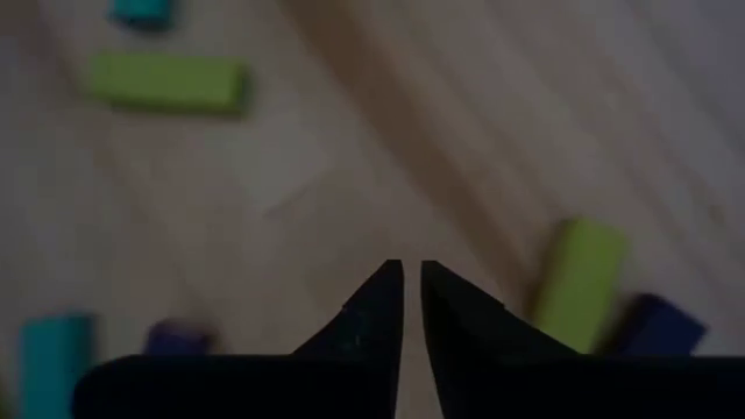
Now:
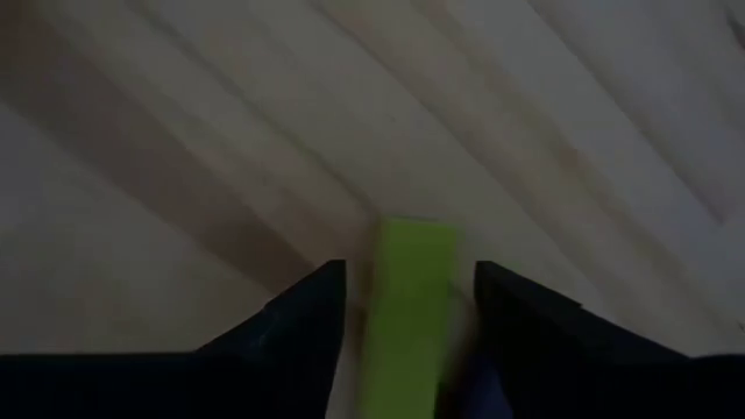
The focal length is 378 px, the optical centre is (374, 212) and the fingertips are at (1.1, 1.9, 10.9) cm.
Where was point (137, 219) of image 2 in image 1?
[401, 183]
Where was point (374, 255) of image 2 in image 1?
[556, 249]
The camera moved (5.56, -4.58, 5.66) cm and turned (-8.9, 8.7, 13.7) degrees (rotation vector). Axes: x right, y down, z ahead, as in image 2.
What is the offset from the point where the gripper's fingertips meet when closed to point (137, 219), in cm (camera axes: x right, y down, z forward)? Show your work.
Same point in image 1: (401, 183)
Lens distortion: small
With the camera's turn undone = (401, 183) rotated by (8.9, -8.7, -13.7) degrees = (329, 124)
Parallax in x = 329 - 137 = 192 px
Pixels from centre = 329 - 374 = -45 px
Depth = (focal length · move right - pixels from centre · move ahead) / parallax = (378 · 5.56 - (-45) · 5.66) / 192 = (2101.68 - (-254.7)) / 192 = 2356.38 / 192 = 12.3 cm
Right of the camera = (x - centre x) · depth / focal length = (137 - 374) · 12.3 / 378 = -7.7 cm
Down from the camera = (y - centre y) · depth / focal length = (219 - 212) · 12.3 / 378 = 0.2 cm
Offset = (right, down, depth) - fingertips = (-7.7, 0.2, 12.3) - (1.1, 1.9, 10.9) = (-8.8, -1.7, 1.4) cm
Between the fingers? no
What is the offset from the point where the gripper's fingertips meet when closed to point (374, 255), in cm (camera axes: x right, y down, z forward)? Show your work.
Same point in image 1: (556, 249)
Lens distortion: small
With the camera's turn undone = (556, 249) rotated by (8.9, -8.7, -13.7) degrees = (487, 155)
Parallax in x = 487 - 374 = 113 px
Pixels from centre = 487 - 374 = 113 px
Depth = (focal length · move right - pixels from centre · move ahead) / parallax = (378 · 5.56 - 113 · 5.66) / 113 = (2101.68 - 639.58) / 113 = 1462.1 / 113 = 12.9 cm
Right of the camera = (x - centre x) · depth / focal length = (374 - 374) · 12.9 / 378 = 0.0 cm
Down from the camera = (y - centre y) · depth / focal length = (255 - 212) · 12.9 / 378 = 1.5 cm
Offset = (right, down, depth) - fingertips = (0.0, 1.5, 12.9) - (1.1, 1.9, 10.9) = (-1.1, -0.4, 2.0) cm
Between the fingers? no
